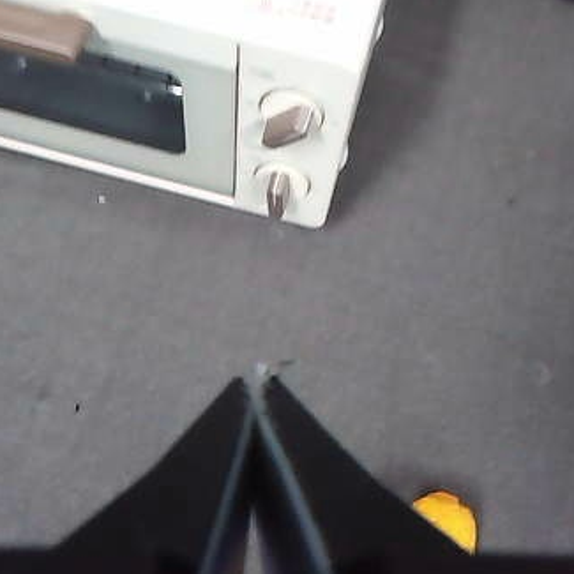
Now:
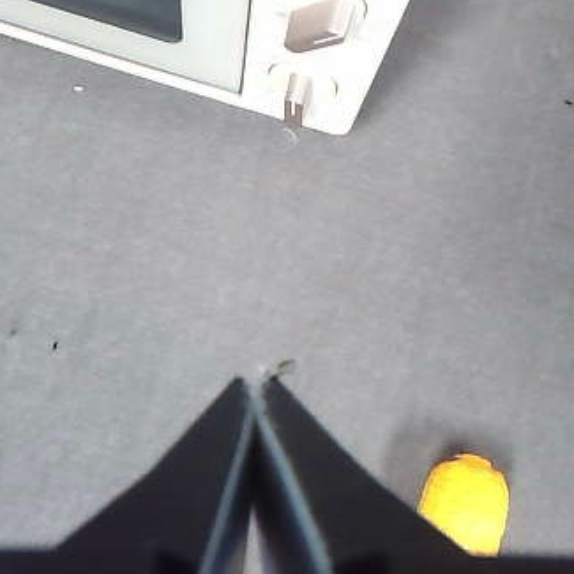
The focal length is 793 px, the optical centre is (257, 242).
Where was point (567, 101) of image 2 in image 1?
[509, 201]
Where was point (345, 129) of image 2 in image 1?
[320, 222]
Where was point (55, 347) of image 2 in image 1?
[78, 408]
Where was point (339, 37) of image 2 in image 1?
[302, 133]
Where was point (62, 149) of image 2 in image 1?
[87, 247]
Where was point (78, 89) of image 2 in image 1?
[102, 199]
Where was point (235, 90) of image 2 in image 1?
[230, 193]
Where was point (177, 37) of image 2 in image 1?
[181, 150]
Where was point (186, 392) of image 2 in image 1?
hidden
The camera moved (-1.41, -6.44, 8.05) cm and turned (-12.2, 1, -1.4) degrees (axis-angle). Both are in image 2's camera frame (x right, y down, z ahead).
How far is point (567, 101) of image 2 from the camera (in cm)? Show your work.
Same point in image 1: (509, 201)
Lens distortion: small
Without the rotation = (509, 201) rotated by (12.2, -1, 1.4) degrees = (505, 34)
Parallax in y = 34 − 101 = -67 px
Pixels from centre = 34 − 242 = -208 px
Depth = (focal length × move down − pixels from centre × move ahead) ÷ parallax = (793 × (-6.44) − (-208) × 8.05) ÷ (-67) = (-5106.92 − (-1674.4)) ÷ (-67) = -3432.52 ÷ (-67) = 51.2 cm
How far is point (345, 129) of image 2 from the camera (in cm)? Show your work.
Same point in image 1: (320, 222)
Lens distortion: small
Without the rotation = (320, 222) rotated by (12.2, -1, 1.4) degrees = (310, 51)
Parallax in y = 51 − 129 = -78 px
Pixels from centre = 51 − 242 = -191 px
Depth = (focal length × move down − pixels from centre × move ahead) ÷ parallax = (793 × (-6.44) − (-191) × 8.05) ÷ (-78) = (-5106.92 − (-1537.55)) ÷ (-78) = -3569.37 ÷ (-78) = 45.8 cm
